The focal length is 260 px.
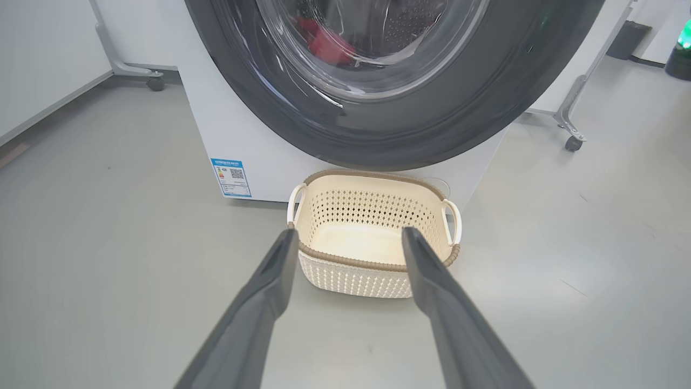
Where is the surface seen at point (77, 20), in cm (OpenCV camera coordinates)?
(-83.2, -57.0, 76.4)

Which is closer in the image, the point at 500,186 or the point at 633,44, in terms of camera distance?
the point at 500,186

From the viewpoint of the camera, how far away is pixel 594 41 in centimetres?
83.6

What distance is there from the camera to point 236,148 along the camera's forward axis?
0.51 meters

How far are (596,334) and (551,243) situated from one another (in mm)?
215

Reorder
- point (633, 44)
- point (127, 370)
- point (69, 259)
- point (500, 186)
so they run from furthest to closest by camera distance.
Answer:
1. point (633, 44)
2. point (500, 186)
3. point (69, 259)
4. point (127, 370)

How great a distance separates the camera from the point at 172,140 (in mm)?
752

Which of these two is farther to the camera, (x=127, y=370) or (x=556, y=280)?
(x=556, y=280)

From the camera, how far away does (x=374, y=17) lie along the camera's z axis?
1.319 feet

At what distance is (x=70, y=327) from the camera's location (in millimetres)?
380

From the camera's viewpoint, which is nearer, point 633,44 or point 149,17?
point 149,17

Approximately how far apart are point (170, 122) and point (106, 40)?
1.351ft

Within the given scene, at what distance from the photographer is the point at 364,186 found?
0.54 m

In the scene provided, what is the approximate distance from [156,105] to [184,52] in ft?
2.12

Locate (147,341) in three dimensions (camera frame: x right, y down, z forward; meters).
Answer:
(-0.295, 0.205, 0.382)

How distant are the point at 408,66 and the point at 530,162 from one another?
0.69 meters

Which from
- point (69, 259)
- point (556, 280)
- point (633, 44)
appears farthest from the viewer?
point (633, 44)

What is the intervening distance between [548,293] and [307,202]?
506mm

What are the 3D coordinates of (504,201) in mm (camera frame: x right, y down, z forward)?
(428, -7, 705)

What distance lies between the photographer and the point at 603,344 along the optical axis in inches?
17.29

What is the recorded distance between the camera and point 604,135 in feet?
3.58

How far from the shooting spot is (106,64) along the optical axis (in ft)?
2.94

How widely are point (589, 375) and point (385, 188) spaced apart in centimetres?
46.2
